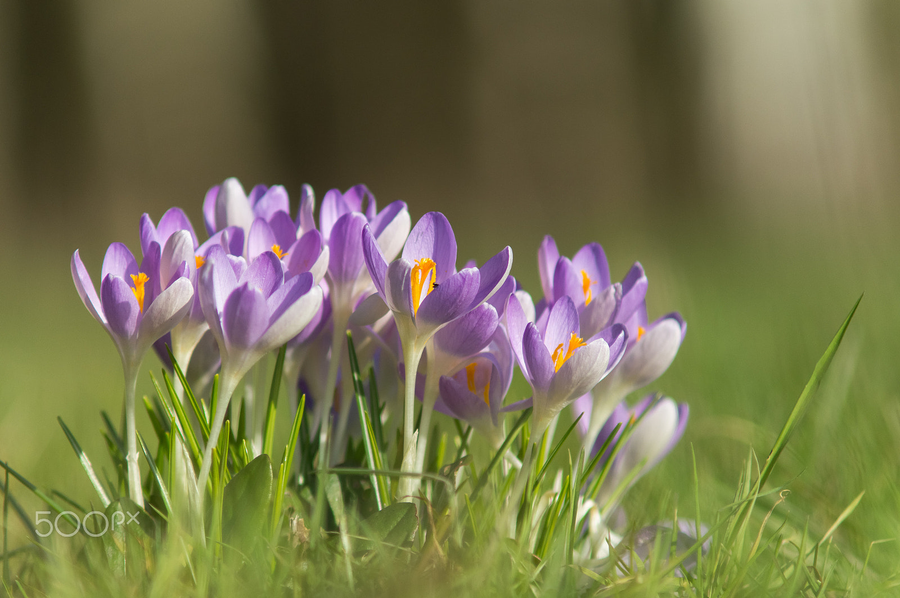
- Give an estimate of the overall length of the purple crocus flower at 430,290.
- 3.8 in
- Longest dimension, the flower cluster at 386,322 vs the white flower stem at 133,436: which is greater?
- the flower cluster
